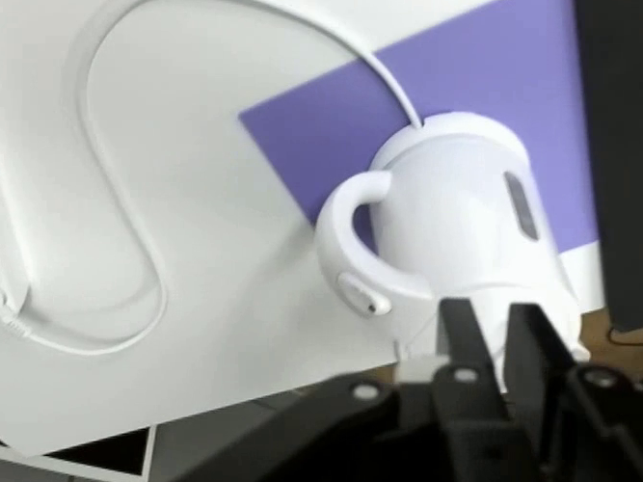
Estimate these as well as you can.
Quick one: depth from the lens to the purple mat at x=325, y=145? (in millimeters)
559 millimeters

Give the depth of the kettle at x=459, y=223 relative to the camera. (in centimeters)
45.5 centimeters

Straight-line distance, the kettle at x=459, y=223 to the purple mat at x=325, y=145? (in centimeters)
15.0 centimeters

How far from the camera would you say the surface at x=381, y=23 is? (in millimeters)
496 millimeters

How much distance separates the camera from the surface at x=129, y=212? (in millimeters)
600 millimeters

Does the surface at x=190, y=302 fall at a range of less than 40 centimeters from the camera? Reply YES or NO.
NO

